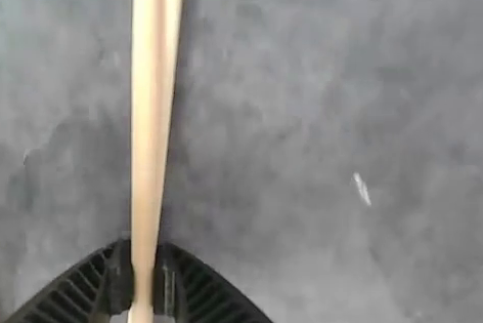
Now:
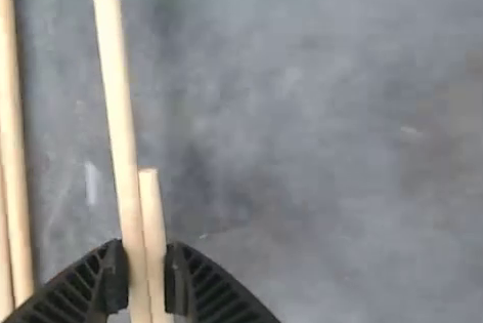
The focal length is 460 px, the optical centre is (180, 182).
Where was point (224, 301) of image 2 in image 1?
on the gripper
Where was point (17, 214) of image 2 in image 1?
out of view
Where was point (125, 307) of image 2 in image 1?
on the gripper
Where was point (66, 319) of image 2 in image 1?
on the gripper
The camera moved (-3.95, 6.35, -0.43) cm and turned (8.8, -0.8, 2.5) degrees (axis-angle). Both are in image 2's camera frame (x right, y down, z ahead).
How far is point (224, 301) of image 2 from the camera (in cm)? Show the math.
Match in image 1: it moves with the camera, so can't triangulate
Depth ~ 10.5 cm
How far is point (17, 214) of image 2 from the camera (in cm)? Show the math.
Match in image 1: out of view, so can't triangulate
Depth ~ 13.1 cm
